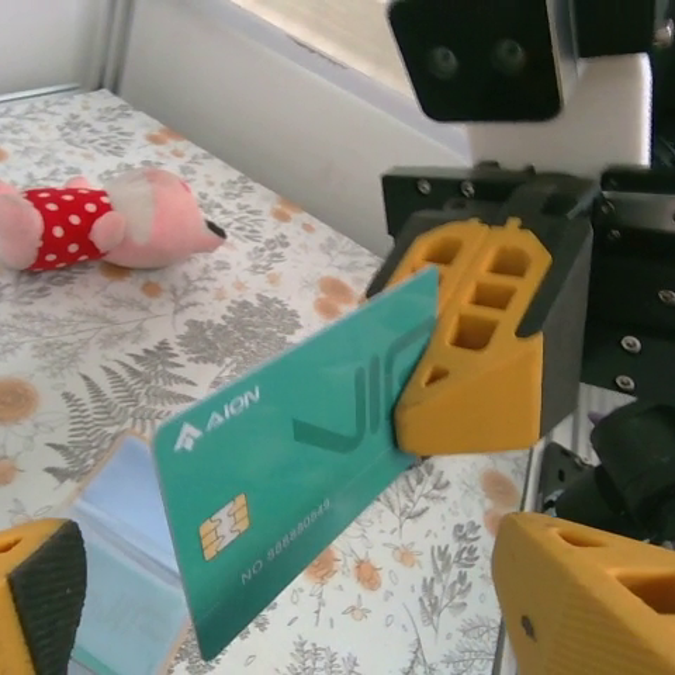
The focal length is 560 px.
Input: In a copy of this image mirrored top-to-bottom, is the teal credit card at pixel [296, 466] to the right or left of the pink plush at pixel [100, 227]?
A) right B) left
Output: A) right
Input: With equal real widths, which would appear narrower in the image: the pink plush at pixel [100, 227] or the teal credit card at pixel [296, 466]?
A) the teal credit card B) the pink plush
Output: B) the pink plush
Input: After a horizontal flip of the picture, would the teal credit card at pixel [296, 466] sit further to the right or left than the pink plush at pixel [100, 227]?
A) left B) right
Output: A) left
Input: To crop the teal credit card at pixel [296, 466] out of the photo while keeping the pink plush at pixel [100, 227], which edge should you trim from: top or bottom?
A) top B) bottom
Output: B) bottom
